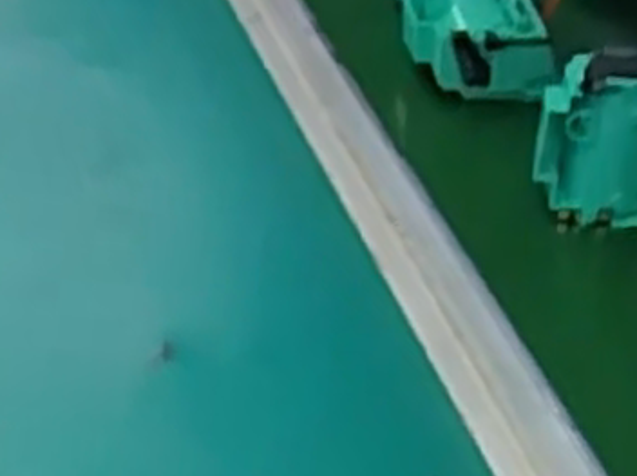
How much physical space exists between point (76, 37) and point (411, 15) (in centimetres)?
17.1

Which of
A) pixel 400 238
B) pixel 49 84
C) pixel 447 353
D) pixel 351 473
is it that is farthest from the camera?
pixel 49 84

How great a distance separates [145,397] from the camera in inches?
20.27

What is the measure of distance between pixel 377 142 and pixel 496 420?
19.8 cm

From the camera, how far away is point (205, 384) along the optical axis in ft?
1.695

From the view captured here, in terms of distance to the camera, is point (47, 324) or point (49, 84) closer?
point (47, 324)

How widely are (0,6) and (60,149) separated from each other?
16.3 centimetres

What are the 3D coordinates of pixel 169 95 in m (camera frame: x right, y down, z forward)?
(-0.071, -0.067, 0.663)

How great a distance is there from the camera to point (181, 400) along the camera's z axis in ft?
1.683

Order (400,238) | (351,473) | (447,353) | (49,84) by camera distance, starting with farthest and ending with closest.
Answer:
1. (49,84)
2. (400,238)
3. (447,353)
4. (351,473)

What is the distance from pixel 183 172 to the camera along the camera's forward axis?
60.4cm

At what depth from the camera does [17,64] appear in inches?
27.54

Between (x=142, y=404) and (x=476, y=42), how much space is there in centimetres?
27.4

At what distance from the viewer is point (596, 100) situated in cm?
59.4

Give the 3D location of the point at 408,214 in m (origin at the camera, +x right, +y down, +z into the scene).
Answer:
(0.040, -0.010, 0.608)

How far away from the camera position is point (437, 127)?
74.8 centimetres

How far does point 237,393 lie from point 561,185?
0.197 m

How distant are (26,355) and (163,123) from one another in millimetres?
156

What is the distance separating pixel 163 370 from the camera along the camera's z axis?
1.715 feet

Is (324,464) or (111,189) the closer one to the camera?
(324,464)

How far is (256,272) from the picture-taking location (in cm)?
54.7

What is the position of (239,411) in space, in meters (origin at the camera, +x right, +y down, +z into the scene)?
(-0.029, 0.065, 0.508)
